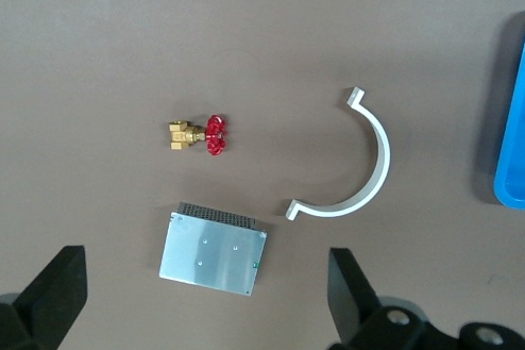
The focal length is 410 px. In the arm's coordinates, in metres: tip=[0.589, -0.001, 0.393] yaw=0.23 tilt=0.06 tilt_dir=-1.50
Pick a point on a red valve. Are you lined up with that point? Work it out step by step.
Red valve: pixel (216, 128)
Spot straight below the gripper: (228, 116)
Gap right in the image ≈ -0.014 m
Gap up in the image ≈ -0.009 m
Image right, in the arm's axes = (cos(yaw), sin(yaw)) = (cos(0.23), sin(0.23)) = (0.974, 0.228)
Image up, in the arm's axes = (-sin(yaw), cos(yaw)) = (-0.228, 0.974)
Move = gap right × image right + gap up × image up = -0.014 × (0.974, 0.228) + (-0.009) × (-0.228, 0.974) = (-0.012, -0.012) m
Target = tip + move = (0.589, -0.001) + (-0.012, -0.012) = (0.577, -0.013) m
Distance to move = √((-0.012)² + (-0.012)²) = 0.017 m
Lined up (within 0.02 m)? 0.017 < 0.02, so yes
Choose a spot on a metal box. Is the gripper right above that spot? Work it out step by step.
Metal box: pixel (214, 247)
Spot straight below the gripper: (228, 116)
Gap right in the image ≈ -0.022 m
Gap up in the image ≈ -0.173 m
Image right, in the arm's axes = (cos(yaw), sin(yaw)) = (cos(0.23), sin(0.23)) = (0.974, 0.228)
Image up, in the arm's axes = (-sin(yaw), cos(yaw)) = (-0.228, 0.974)
Move = gap right × image right + gap up × image up = -0.022 × (0.974, 0.228) + (-0.173) × (-0.228, 0.974) = (0.018, -0.174) m
Target = tip + move = (0.589, -0.001) + (0.018, -0.174) = (0.607, -0.175) m
Distance to move = √(0.018² + (-0.174)²) = 0.175 m
Lined up (within 0.02 m)? 0.175 ≥ 0.02, so no
